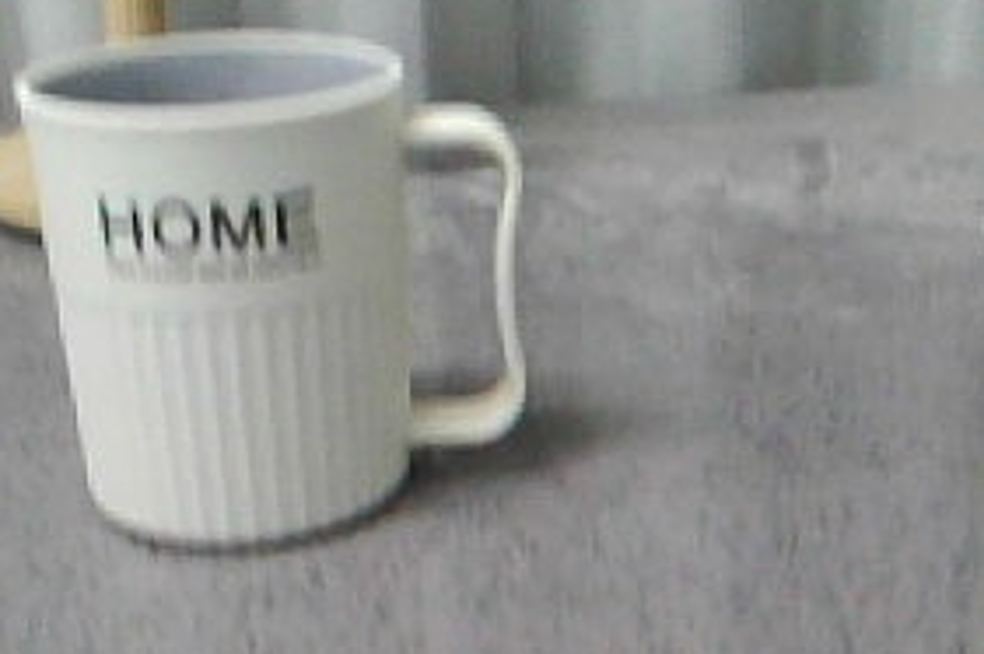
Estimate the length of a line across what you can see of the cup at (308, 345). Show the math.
True size ~ 12.1 cm
Edge pixels: (250, 32), (341, 523)
Size in pixels = sqrt((341 - 250)**2 + (523 - 32)**2) = 499 px
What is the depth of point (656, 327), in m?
0.51
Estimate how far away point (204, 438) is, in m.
0.38
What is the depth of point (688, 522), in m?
0.40
